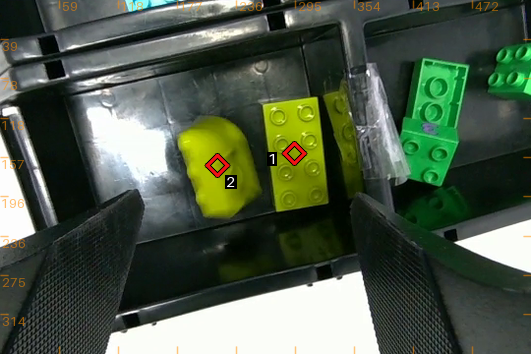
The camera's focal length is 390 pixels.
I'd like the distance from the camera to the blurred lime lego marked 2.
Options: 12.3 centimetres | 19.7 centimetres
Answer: 19.7 centimetres
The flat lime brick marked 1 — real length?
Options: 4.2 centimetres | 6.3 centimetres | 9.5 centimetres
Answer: 6.3 centimetres
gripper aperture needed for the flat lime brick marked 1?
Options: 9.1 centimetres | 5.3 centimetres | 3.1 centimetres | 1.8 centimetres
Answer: 3.1 centimetres
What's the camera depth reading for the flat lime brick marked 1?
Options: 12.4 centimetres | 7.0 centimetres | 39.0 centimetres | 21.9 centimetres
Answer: 21.9 centimetres
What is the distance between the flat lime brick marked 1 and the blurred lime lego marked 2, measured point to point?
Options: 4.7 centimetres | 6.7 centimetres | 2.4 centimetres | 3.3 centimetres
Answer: 4.7 centimetres
